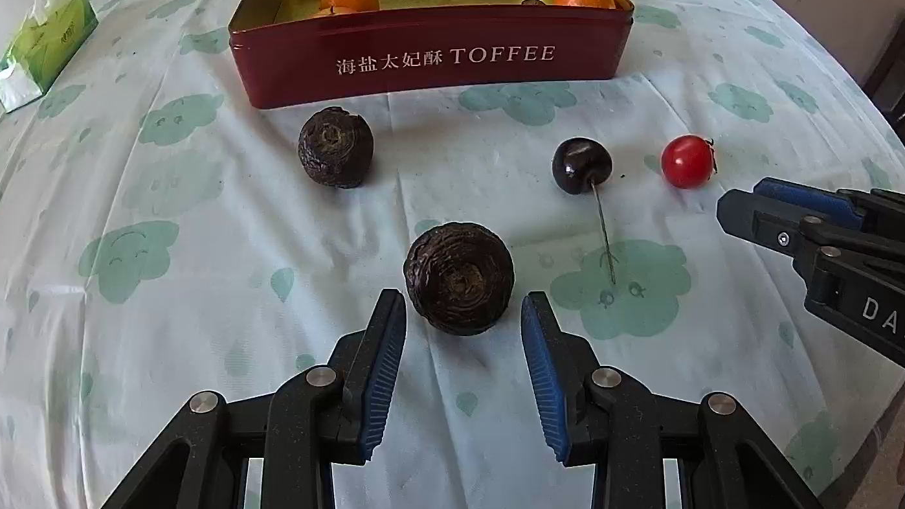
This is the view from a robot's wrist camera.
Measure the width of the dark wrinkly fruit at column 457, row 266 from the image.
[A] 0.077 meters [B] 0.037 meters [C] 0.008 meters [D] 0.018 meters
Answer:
B
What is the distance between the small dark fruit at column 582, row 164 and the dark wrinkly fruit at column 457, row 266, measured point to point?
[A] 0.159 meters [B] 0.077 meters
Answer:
B
